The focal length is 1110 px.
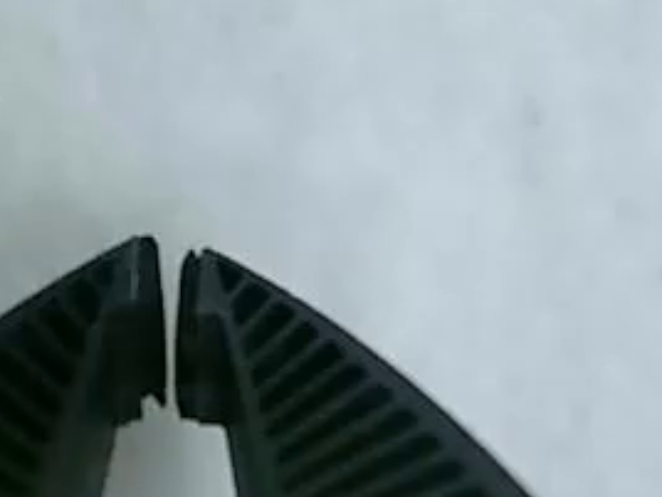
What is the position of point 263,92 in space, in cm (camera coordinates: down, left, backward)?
(-1.9, 0.8, -13.4)

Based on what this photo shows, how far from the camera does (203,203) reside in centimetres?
13.4

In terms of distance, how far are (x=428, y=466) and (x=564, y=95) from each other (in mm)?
57

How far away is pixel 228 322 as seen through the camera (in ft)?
0.374

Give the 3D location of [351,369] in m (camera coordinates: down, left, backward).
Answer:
(0.011, -0.002, -0.108)

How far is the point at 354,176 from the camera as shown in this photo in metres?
0.135

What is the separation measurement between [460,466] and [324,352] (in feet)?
0.063

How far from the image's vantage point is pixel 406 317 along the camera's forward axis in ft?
0.444

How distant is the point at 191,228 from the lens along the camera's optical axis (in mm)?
134

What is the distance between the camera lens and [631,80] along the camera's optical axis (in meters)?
0.136

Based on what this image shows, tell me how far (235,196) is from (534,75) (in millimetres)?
39

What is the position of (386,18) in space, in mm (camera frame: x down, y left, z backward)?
(-28, -7, -135)

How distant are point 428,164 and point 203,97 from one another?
28mm

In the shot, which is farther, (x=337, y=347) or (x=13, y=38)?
(x=13, y=38)

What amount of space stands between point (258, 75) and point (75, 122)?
2.3 cm

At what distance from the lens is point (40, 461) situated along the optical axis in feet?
0.319

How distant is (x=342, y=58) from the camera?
5.31 inches

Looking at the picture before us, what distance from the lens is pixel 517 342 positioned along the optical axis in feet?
0.446

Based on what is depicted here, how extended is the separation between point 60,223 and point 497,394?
56mm

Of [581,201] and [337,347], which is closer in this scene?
[337,347]
